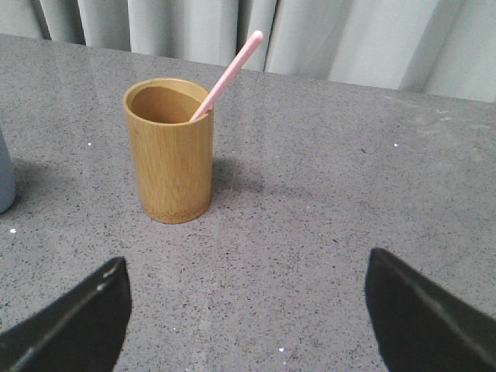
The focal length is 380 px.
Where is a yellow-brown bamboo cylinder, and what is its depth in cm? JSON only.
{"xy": [171, 146], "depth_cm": 33.1}
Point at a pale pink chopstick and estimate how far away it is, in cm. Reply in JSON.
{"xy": [256, 39], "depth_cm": 26.8}
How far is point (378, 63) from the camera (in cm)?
65.4
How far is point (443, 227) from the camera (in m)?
0.437
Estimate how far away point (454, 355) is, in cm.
7.0
